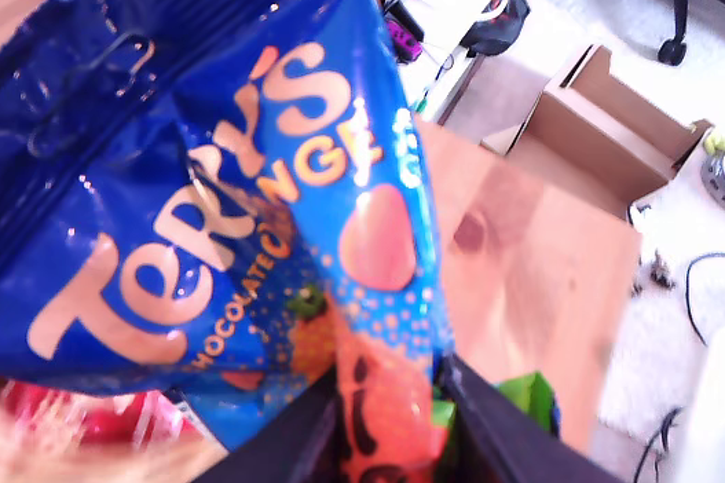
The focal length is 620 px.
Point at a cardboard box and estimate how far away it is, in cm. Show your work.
Pixel: (594, 139)
Edge pixels: (542, 92), (665, 182)
Size in the image = sqrt((665 - 542)^2 + (182 - 92)^2) = 152 px
Real size ≈ 32.7 cm
Depth = focal length * real size / size in the image = 620 * 32.7 / 152 = 133.4 cm
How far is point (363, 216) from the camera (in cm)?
9.7
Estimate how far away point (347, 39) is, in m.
0.121
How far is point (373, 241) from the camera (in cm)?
9.7
